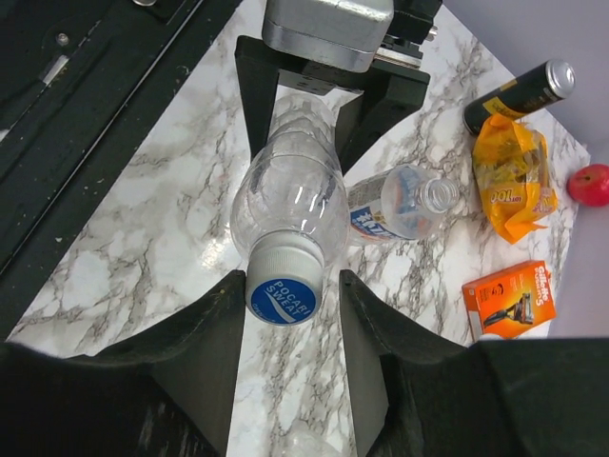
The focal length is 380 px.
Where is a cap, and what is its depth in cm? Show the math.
Pixel: (284, 283)
Endpoints: (280, 325), (289, 231)
Size in the image = √((289 - 280)² + (325 - 231)²) = 94 px
Real size ≈ 3.7 cm
Distance = focal length · real size / size in the image = 380 · 3.7 / 94 = 15.0 cm
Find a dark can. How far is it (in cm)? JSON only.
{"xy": [548, 83], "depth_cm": 48.8}
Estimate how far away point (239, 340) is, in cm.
13.6
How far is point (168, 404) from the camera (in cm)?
6.9
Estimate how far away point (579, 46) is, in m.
0.628
